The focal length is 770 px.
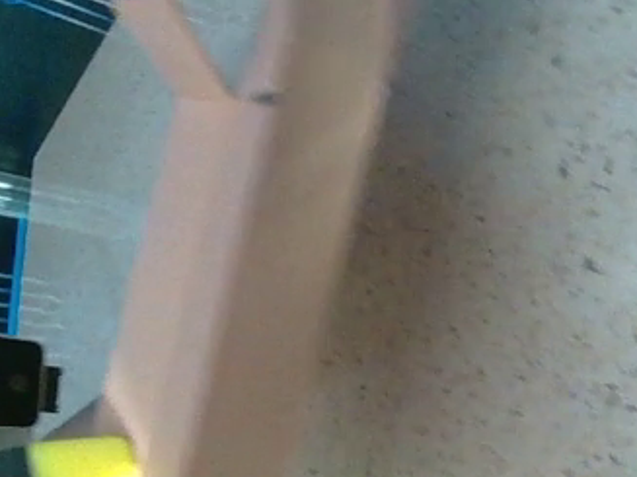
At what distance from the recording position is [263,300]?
0.616 feet

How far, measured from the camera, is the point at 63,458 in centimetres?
28.7

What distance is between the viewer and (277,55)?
178 millimetres

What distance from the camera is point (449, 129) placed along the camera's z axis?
27.4 cm

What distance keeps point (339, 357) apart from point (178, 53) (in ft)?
0.427

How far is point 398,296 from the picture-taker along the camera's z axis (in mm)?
280

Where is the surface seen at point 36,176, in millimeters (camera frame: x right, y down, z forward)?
(-322, -70, 900)

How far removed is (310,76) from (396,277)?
117 mm

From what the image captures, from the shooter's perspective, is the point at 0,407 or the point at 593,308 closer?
the point at 593,308

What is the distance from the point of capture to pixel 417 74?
11.67 inches

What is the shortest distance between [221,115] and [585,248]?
14.1 cm

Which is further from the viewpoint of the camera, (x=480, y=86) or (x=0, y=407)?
(x=0, y=407)

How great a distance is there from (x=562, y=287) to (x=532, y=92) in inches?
2.60

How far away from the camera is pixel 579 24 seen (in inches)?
9.06

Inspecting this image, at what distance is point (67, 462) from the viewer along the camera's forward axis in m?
0.286

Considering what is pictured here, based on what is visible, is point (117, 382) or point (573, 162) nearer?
point (573, 162)

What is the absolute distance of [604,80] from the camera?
0.714ft

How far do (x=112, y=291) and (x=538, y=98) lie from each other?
0.406 meters

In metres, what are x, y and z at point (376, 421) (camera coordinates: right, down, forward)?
(0.022, 0.067, 0.276)

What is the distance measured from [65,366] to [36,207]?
276 mm

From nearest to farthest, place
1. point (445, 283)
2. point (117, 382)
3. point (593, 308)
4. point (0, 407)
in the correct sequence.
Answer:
point (593, 308) → point (445, 283) → point (117, 382) → point (0, 407)

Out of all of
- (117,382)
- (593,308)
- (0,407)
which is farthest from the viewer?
(0,407)

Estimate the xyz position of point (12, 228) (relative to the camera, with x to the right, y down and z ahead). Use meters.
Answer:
(-0.375, -0.011, 0.966)
